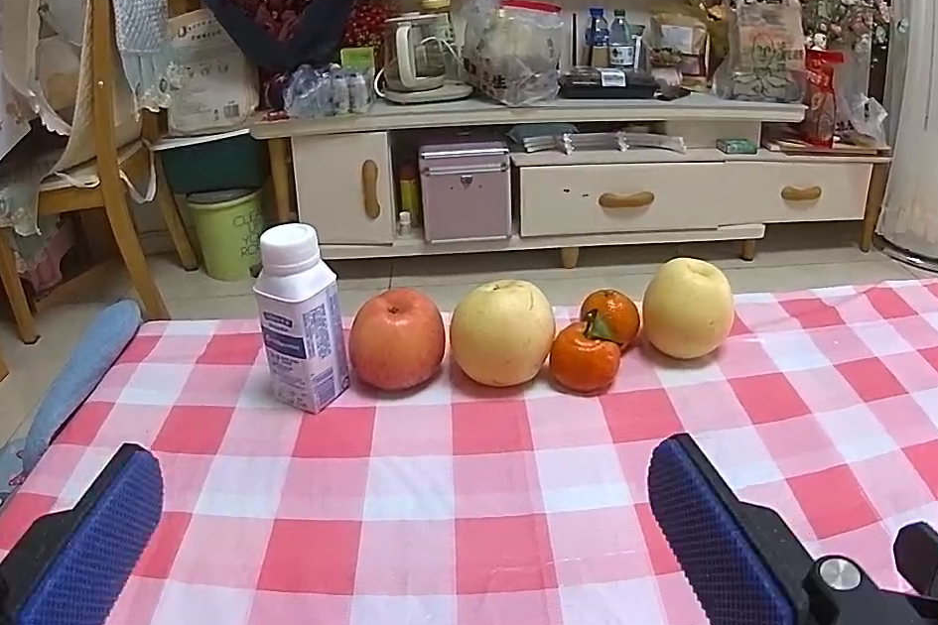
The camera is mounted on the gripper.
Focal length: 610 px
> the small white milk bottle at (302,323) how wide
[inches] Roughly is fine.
2 in
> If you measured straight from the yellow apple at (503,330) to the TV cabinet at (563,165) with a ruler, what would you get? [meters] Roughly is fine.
Close to 1.10 m.
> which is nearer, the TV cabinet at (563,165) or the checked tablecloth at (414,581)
The checked tablecloth is nearer the lens.
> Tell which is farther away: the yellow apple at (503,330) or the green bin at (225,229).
Probably the green bin.
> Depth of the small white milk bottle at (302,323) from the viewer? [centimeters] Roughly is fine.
41 cm or so.
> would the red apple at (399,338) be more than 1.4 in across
Yes.
